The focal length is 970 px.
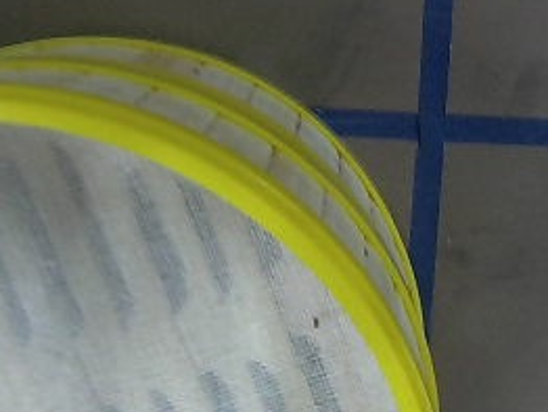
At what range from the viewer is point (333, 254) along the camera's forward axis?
22.4 centimetres

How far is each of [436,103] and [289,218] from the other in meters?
0.13

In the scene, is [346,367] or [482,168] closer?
[346,367]

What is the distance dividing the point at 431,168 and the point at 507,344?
73 millimetres

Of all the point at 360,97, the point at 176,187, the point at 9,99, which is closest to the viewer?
the point at 9,99

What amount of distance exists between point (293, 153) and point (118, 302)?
0.201ft

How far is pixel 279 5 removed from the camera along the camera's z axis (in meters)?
0.33

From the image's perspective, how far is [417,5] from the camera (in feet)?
1.07

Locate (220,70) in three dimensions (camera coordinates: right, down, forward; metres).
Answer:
(-0.017, -0.044, 0.317)

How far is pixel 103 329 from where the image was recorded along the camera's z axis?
0.889ft

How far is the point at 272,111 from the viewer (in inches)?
11.86

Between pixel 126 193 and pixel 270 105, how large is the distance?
2.69 inches

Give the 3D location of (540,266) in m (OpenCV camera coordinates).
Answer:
(0.097, 0.023, 0.347)

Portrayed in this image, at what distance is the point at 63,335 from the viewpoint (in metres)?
0.27

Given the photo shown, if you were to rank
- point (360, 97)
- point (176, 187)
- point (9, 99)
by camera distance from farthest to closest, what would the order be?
point (360, 97) → point (176, 187) → point (9, 99)

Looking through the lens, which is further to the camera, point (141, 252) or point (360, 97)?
point (360, 97)

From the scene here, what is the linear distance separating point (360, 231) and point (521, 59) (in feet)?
0.34

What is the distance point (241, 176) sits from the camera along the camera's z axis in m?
0.22

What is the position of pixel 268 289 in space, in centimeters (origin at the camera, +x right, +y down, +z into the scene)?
(-0.1, 2.2, 26.3)

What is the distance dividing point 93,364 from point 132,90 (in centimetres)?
7.7

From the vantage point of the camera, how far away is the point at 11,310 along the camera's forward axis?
0.27m

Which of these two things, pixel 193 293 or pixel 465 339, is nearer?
pixel 193 293

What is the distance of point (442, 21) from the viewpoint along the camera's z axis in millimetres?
326
